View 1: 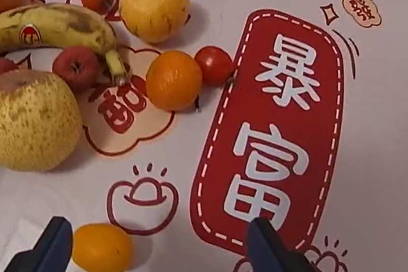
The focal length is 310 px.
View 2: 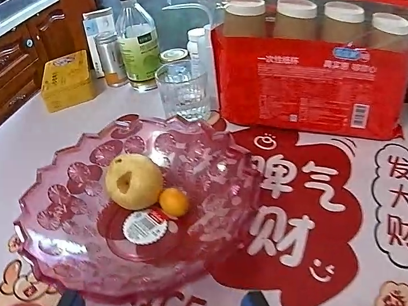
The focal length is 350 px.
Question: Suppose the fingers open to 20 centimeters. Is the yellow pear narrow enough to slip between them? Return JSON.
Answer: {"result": true}

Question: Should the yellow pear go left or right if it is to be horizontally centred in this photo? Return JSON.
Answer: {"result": "right"}

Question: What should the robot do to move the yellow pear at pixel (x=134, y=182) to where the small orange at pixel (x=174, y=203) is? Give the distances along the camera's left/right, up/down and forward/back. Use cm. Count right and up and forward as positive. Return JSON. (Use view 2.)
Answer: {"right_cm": 4.8, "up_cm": -2.4, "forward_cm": 0.5}

